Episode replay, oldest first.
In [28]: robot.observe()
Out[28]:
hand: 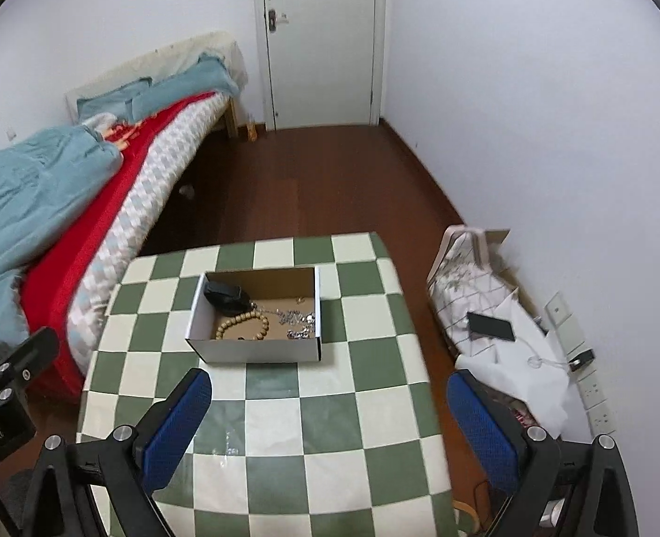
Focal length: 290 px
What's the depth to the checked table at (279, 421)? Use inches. 13.4 inches
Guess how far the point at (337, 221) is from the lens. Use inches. 52.9 inches
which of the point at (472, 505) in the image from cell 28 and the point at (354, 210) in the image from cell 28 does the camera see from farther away The point at (354, 210) in the image from cell 28
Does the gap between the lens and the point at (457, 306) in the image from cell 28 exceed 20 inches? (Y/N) Y
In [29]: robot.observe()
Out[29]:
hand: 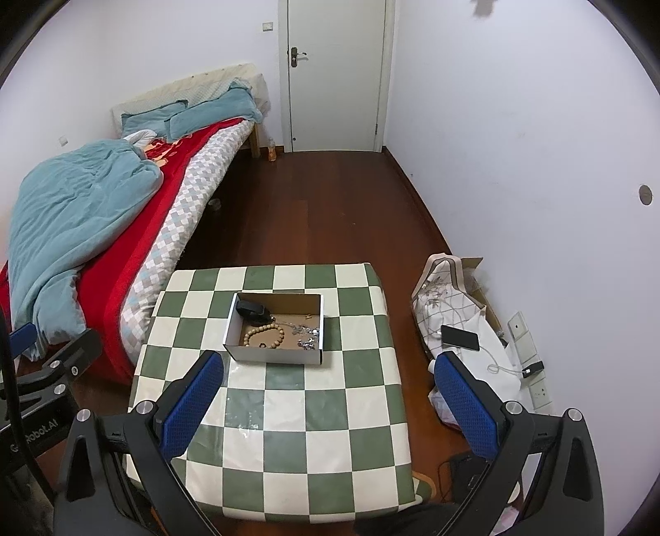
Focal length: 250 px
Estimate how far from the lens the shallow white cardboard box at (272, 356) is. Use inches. 17.8 inches
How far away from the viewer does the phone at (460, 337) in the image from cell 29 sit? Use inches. 30.8 inches
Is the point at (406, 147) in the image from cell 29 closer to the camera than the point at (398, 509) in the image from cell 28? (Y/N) N
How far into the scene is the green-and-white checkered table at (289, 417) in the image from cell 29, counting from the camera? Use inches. 16.3 inches
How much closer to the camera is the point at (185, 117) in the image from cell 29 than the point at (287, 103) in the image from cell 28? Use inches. 22.6 inches
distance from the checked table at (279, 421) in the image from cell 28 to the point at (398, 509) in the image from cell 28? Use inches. 7.8 inches
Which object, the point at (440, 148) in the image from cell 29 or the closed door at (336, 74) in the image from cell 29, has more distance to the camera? The closed door at (336, 74) in the image from cell 29
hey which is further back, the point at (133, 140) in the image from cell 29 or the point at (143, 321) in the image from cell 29 The point at (133, 140) in the image from cell 29
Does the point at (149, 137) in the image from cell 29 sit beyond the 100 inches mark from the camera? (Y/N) N
